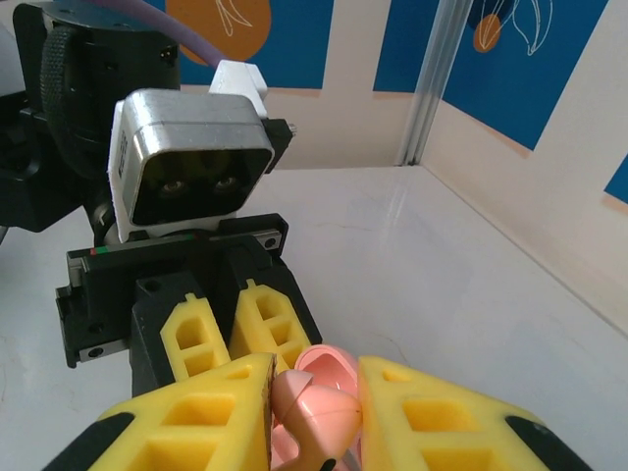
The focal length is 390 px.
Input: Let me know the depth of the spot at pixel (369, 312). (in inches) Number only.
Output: 17.5
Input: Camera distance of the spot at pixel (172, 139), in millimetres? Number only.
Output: 103
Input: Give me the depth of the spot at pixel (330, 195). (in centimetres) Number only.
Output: 65.7
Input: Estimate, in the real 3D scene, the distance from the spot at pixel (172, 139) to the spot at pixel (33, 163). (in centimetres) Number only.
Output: 15.9
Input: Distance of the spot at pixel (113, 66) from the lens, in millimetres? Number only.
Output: 172
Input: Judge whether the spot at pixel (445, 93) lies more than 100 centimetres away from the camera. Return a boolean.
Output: false
